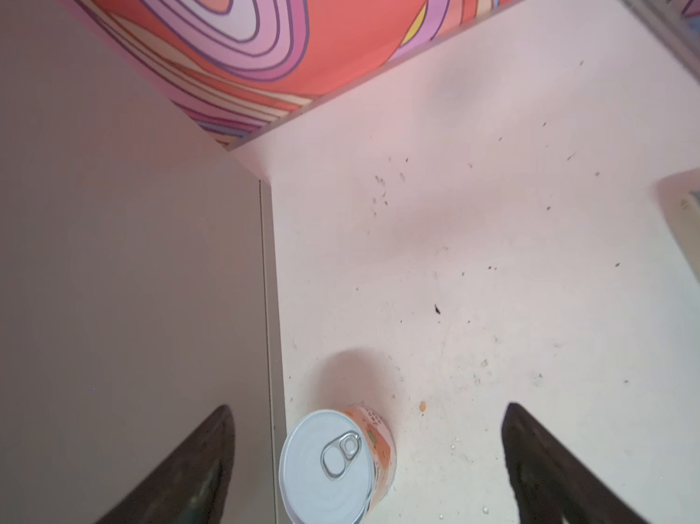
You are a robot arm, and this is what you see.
If you want to line up with the white-lidded tin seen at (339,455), is it a left or a right move?

left

how far up or down should you move the gripper, in its own frame, to line up on the white-lidded tin (centimetres)? Digits only. Positive means up.

-14.3

Teleop check — nudging the hand 20 cm forward, would it still be short of the white-lidded tin? Answer yes or no.

No.

